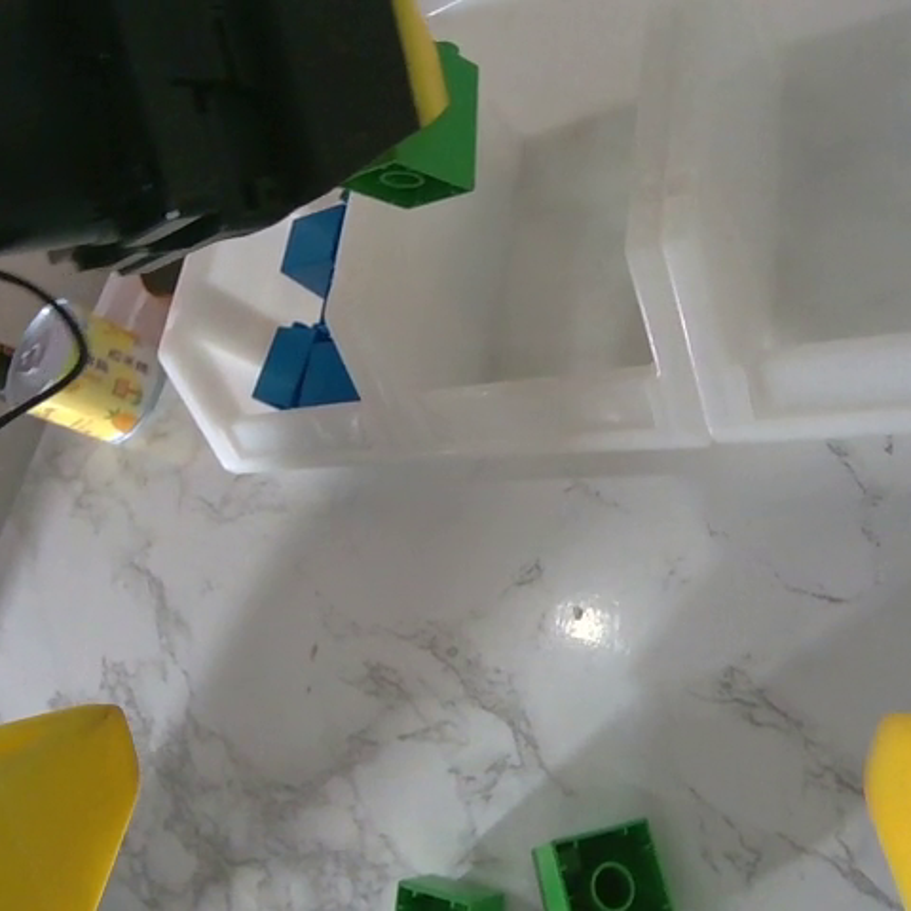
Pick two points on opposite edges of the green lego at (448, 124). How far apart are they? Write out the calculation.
Real span ≈ 4.0 cm
Edges: (396, 204), (478, 81)
Apparent span = sqrt((478 - 396)^2 + (204 - 81)^2) = 148 px
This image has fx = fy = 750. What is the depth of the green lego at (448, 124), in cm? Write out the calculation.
Distance = focal length * real span / apparent span = 750 * 4.0 / 148 = 20.3 cm
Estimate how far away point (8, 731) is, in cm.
8.1
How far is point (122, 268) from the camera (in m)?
0.196
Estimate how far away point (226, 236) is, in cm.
16.3
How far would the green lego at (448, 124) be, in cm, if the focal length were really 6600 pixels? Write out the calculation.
Distance = focal length * real span / apparent span = 6600 * 4.0 / 148 = 178.4 cm
